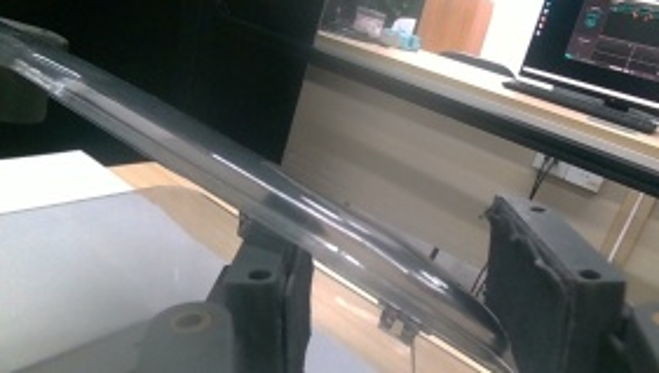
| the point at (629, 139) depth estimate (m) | 1.15 |
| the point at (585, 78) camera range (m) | 1.54 |
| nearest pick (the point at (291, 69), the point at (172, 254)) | point at (172, 254) |
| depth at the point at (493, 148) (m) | 1.37 |
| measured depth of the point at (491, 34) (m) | 4.09 |
